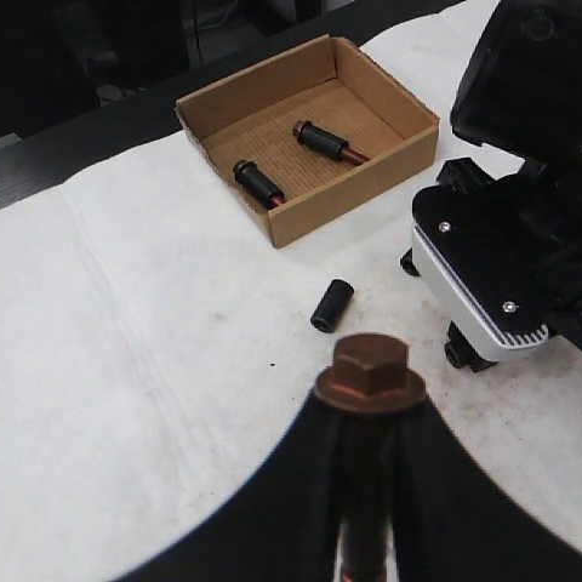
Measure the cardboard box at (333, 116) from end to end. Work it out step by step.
Physical span ≈ 16.3 cm
Edge pixels: (222, 177), (398, 82)
Span in pixels = sqrt((398 - 222)^2 + (177 - 82)^2) = 200 px
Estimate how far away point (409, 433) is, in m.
0.097
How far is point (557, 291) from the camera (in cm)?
28.4
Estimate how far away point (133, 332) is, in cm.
40.5
